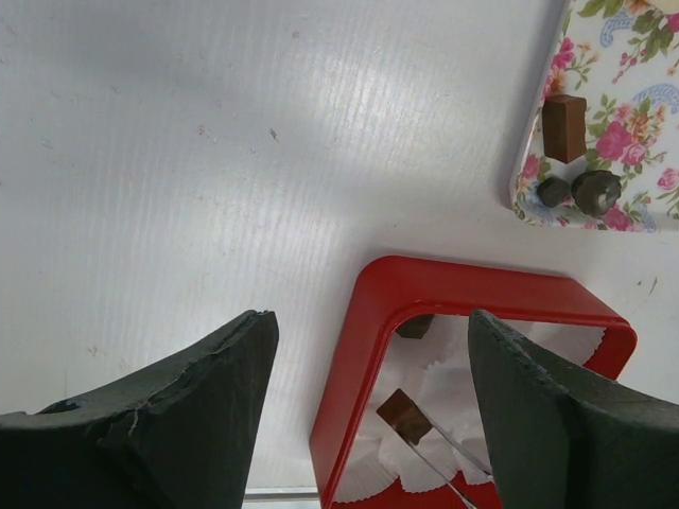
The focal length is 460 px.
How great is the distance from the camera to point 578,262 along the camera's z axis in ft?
1.06

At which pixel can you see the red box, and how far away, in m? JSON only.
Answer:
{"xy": [375, 286], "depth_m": 0.269}

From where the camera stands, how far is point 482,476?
0.37m

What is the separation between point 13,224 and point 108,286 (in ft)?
0.17

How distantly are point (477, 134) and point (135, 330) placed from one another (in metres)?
0.23

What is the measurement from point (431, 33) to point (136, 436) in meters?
0.23

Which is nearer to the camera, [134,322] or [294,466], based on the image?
[134,322]

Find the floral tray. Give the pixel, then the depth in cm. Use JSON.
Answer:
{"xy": [660, 138], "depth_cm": 28.3}

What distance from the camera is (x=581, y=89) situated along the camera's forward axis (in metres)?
0.26

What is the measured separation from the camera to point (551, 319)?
10.32 inches

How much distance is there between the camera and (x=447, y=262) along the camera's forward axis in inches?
11.67

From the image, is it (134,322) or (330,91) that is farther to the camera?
(134,322)

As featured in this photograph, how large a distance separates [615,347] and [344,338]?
0.616ft

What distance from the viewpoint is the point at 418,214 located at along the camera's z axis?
0.913 ft

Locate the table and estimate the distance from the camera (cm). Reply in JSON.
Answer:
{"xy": [129, 159], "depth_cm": 23.2}

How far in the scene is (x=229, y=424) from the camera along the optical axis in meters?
0.11

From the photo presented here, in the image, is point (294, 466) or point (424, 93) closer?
point (424, 93)

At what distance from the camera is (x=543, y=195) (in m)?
0.28

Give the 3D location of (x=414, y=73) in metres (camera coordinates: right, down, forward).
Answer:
(0.039, -0.094, 0.238)

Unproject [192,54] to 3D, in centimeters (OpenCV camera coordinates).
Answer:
(-6.7, -9.1, 21.6)
